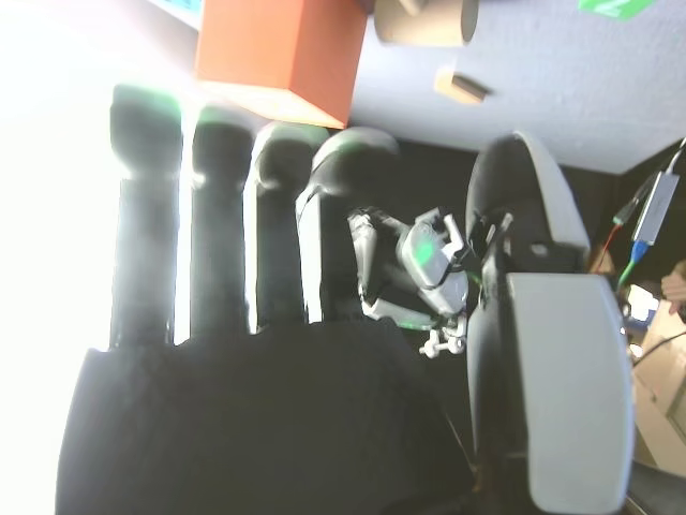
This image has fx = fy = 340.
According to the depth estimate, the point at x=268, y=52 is 9.5 in from the camera.
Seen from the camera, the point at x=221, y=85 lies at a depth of 10.1 in.
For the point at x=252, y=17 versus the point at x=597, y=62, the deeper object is the point at x=597, y=62.
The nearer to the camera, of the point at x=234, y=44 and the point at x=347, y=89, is the point at x=234, y=44.
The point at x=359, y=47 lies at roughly 12.2 in from the camera.
